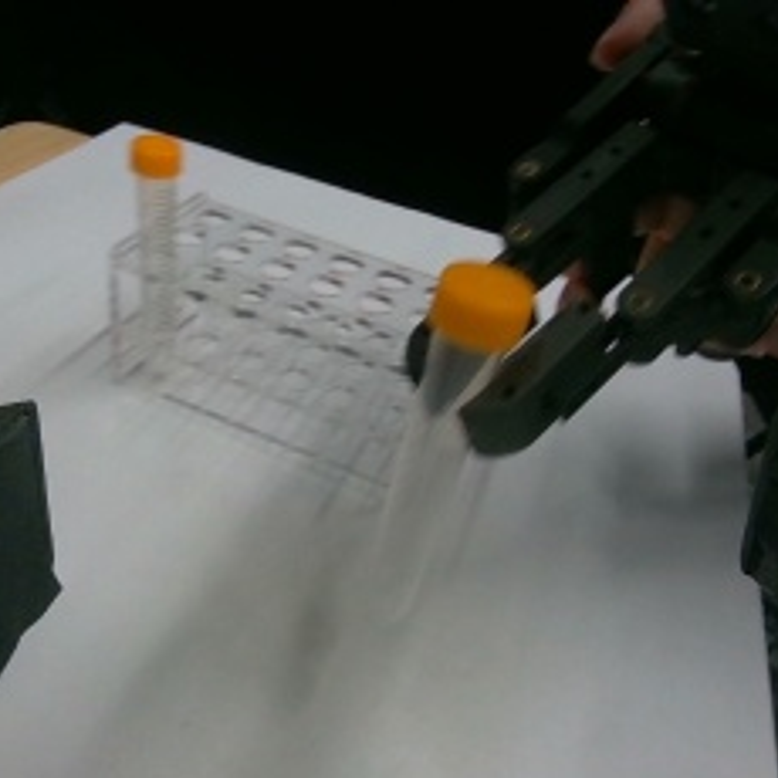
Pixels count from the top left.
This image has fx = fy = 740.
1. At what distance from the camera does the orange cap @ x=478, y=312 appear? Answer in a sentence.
The camera sees the orange cap @ x=478, y=312 at a depth of 6.0 in.
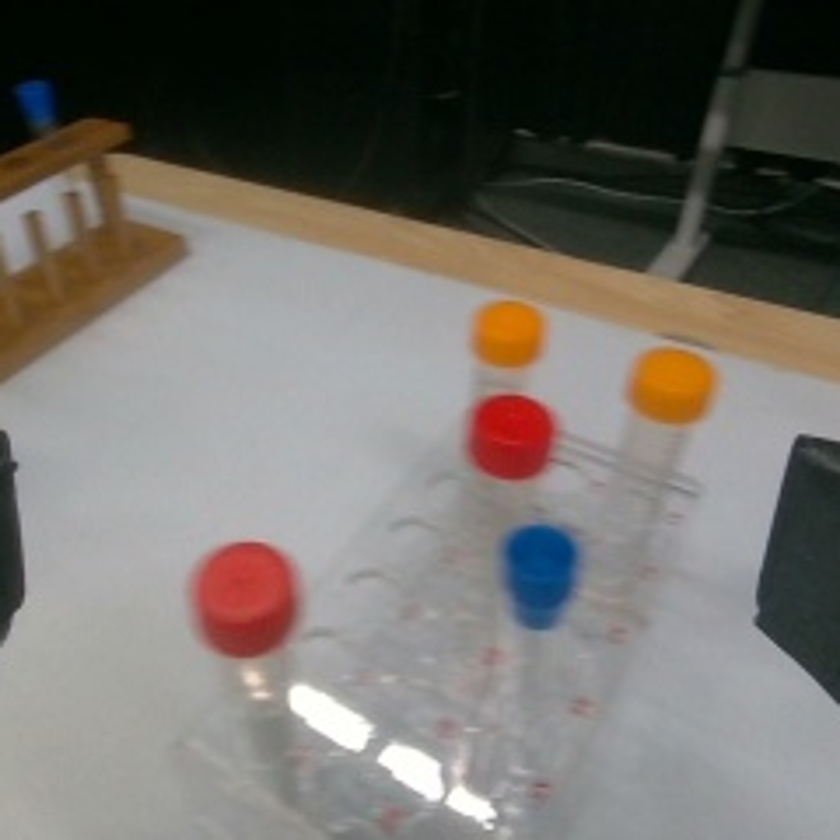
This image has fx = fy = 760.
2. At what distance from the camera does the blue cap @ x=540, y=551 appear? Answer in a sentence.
The camera sees the blue cap @ x=540, y=551 at a depth of 6.3 in.
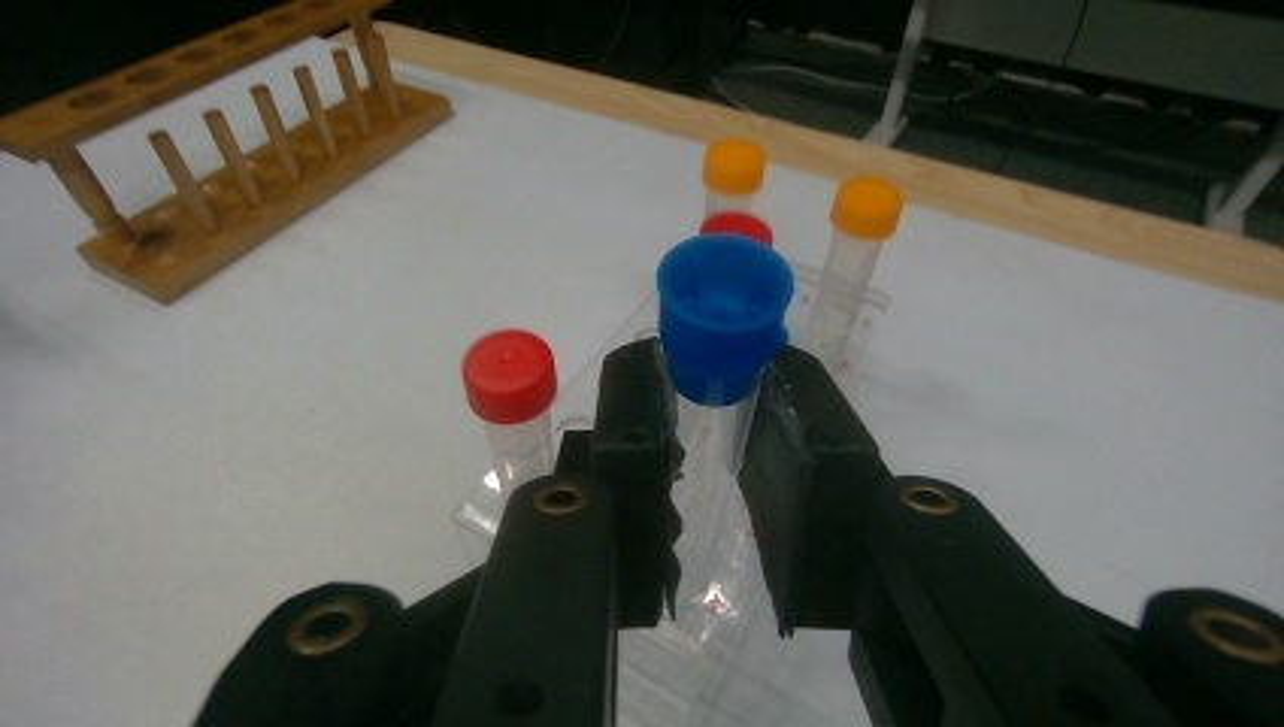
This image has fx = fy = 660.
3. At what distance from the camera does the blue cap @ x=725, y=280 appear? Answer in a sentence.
The camera sees the blue cap @ x=725, y=280 at a depth of 2.8 in.
